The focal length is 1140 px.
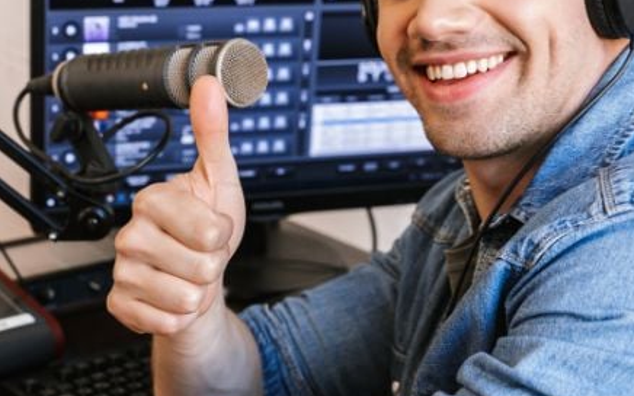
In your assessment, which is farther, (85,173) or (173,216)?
(85,173)

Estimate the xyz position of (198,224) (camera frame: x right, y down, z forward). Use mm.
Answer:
(-88, 20, 847)

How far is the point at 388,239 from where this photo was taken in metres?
1.84

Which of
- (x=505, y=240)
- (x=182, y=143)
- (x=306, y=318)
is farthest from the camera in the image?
(x=182, y=143)

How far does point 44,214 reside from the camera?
103 centimetres

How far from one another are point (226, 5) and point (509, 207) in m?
0.53

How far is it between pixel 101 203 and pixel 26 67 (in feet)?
4.89

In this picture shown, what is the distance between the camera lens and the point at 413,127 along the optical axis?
158 centimetres

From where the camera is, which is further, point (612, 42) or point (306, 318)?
point (306, 318)

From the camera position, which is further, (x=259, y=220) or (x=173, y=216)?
(x=259, y=220)

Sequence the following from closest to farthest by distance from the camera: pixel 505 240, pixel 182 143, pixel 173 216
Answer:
1. pixel 173 216
2. pixel 505 240
3. pixel 182 143

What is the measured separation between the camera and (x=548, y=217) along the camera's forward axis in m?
0.88

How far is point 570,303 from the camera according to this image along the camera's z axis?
31.6 inches

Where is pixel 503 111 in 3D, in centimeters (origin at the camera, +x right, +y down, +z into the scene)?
(16, -8, 101)

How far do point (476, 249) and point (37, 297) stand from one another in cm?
57

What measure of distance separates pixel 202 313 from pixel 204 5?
0.55 metres

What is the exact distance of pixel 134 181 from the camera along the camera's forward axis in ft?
4.71

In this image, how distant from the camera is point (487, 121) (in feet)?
3.35

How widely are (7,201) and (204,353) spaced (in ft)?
0.78

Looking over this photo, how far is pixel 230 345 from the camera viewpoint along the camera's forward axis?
113cm

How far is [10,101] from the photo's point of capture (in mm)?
2523

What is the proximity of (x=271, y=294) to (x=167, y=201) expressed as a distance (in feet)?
2.11

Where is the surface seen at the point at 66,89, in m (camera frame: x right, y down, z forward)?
(-0.21, -0.09, 0.93)
